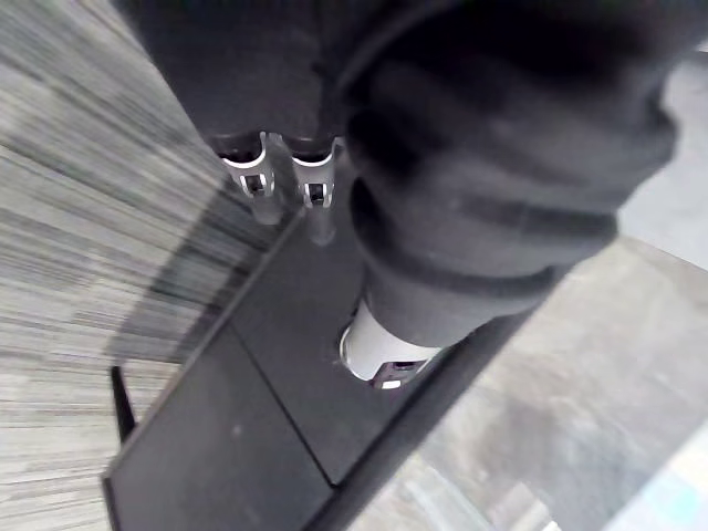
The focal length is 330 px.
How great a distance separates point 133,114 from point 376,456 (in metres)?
0.607

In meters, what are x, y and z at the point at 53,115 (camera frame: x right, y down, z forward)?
(-0.441, -0.231, 0.463)

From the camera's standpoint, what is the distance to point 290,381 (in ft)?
1.431

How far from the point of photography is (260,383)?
46.1 centimetres

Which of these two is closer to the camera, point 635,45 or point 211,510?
point 635,45

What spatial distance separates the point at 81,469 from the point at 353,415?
91.1 centimetres

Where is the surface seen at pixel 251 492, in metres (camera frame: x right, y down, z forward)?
(-0.140, 0.264, 0.413)

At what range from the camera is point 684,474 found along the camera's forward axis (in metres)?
0.237

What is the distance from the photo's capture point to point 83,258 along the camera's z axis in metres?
0.590

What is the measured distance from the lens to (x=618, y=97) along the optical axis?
50 mm

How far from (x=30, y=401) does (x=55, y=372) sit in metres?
0.080

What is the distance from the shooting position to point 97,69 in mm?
465

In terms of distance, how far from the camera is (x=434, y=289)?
74 millimetres

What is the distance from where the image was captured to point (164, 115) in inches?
21.53

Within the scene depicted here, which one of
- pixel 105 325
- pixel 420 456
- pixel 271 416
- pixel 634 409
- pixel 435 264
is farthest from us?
pixel 105 325

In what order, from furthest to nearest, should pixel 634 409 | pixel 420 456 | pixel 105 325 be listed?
1. pixel 105 325
2. pixel 420 456
3. pixel 634 409

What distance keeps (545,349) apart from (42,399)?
3.044 feet

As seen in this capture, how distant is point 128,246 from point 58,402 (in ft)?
1.290

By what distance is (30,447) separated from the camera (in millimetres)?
715

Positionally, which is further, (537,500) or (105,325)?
(105,325)

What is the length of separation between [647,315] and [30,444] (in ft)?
3.637

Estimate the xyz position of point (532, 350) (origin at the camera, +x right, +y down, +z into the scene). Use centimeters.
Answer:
(15.4, 6.6, 30.8)

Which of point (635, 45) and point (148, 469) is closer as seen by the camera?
point (635, 45)
